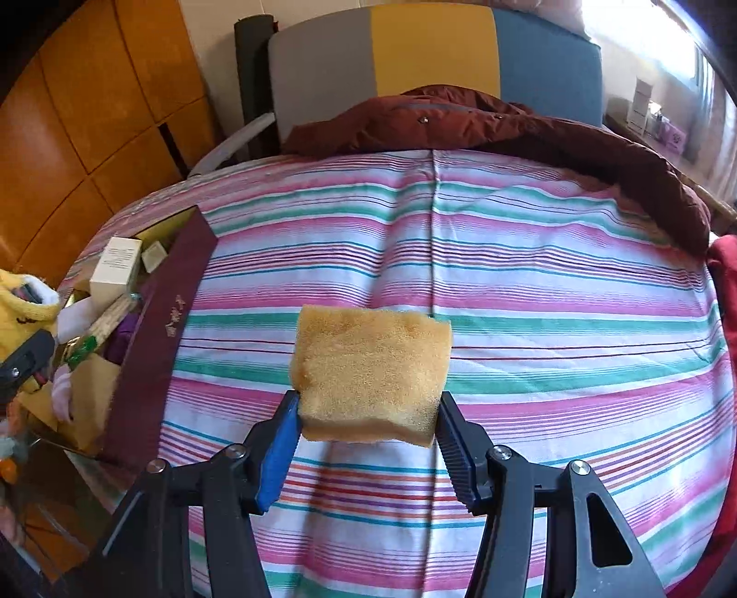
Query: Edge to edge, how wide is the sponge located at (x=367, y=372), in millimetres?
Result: 63
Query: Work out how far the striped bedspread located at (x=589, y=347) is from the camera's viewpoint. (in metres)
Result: 0.158
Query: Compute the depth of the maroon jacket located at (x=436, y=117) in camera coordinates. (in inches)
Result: 11.5
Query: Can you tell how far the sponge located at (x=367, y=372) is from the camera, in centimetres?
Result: 10.9
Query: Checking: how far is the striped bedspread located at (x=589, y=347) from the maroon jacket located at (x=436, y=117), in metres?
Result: 0.326
